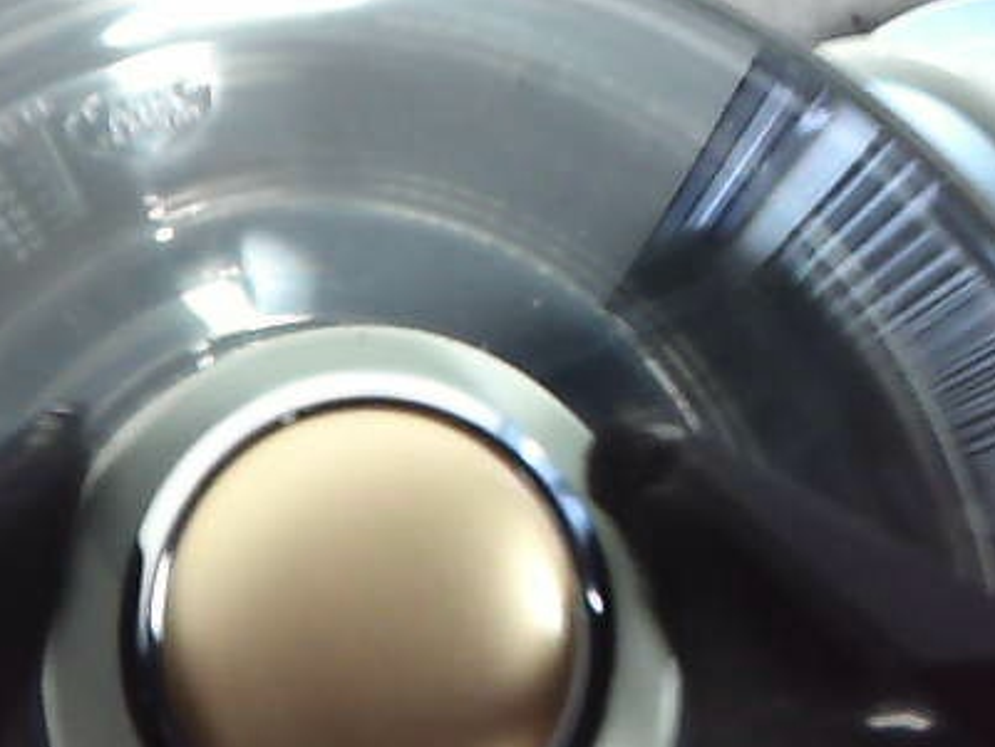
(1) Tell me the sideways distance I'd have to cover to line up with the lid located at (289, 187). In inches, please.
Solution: 0.5 inches to the left
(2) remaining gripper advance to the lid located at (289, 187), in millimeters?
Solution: 100 millimeters
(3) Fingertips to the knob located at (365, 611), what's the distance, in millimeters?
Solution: 25 millimeters
